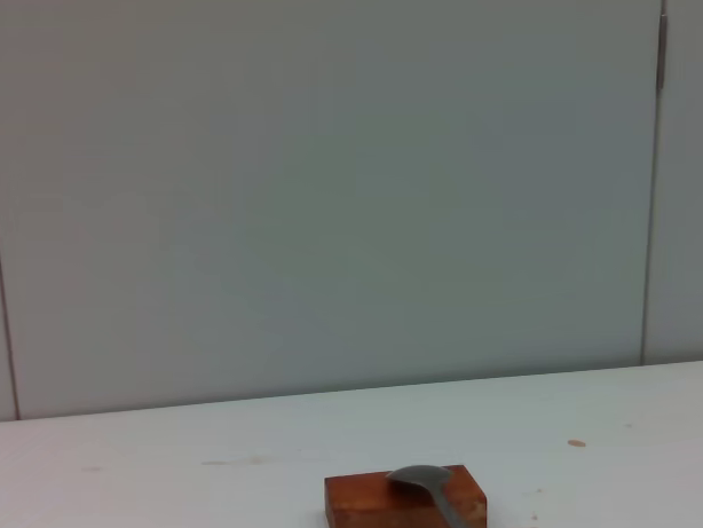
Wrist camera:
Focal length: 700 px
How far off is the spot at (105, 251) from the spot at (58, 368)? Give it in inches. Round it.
3

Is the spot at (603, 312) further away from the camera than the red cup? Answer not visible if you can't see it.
not visible

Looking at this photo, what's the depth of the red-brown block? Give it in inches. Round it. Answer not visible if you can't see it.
10

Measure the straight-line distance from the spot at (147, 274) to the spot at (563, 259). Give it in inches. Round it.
10

